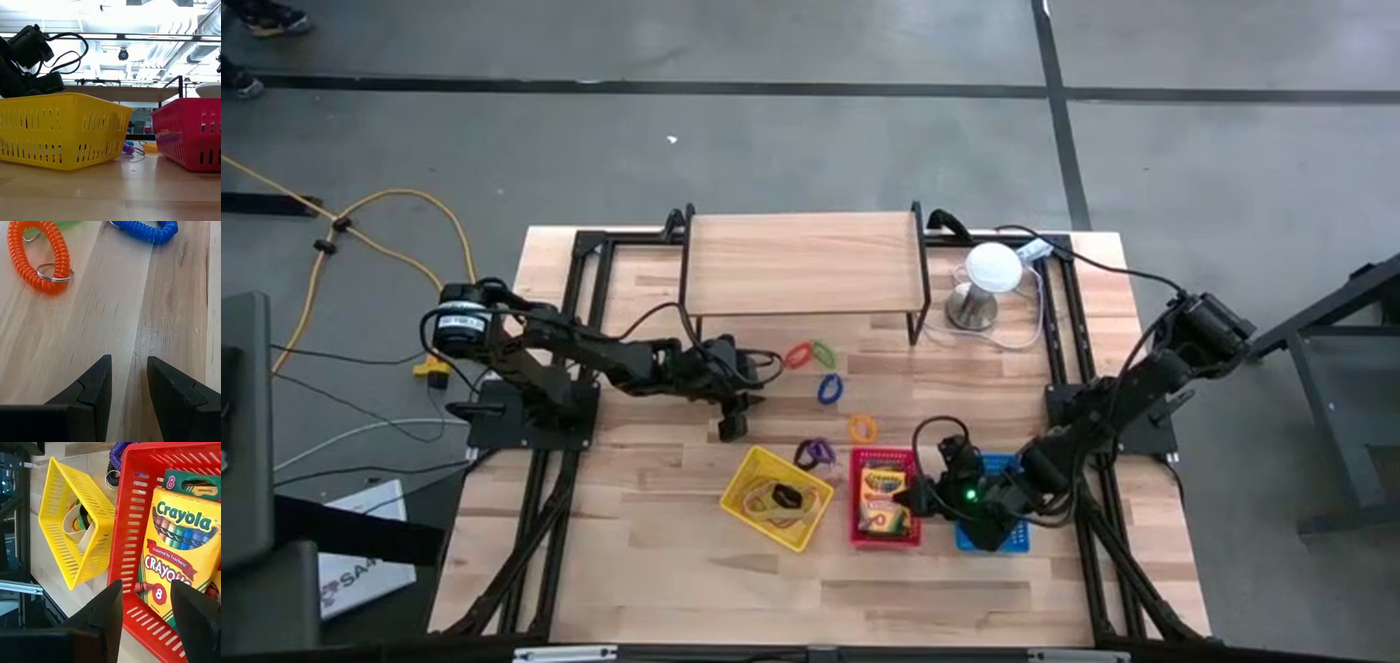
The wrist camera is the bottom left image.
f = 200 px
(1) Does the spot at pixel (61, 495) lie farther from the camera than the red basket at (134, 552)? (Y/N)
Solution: Y
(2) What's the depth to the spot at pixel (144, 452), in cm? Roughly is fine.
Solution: around 15 centimetres
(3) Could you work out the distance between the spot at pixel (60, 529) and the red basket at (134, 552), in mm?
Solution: around 186 millimetres
